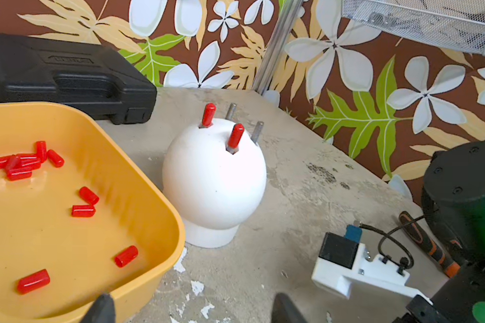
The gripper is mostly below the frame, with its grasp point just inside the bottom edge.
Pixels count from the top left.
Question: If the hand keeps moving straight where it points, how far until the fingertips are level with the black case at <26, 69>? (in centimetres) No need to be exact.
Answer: 36 cm

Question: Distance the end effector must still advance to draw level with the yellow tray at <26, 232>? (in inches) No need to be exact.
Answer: 7 in

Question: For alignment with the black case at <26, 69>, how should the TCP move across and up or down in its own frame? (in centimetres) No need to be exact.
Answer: 23 cm left; 5 cm down

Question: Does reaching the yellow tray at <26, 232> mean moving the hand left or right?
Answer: left

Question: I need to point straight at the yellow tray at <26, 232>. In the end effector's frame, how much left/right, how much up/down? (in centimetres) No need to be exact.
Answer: 16 cm left; 13 cm down

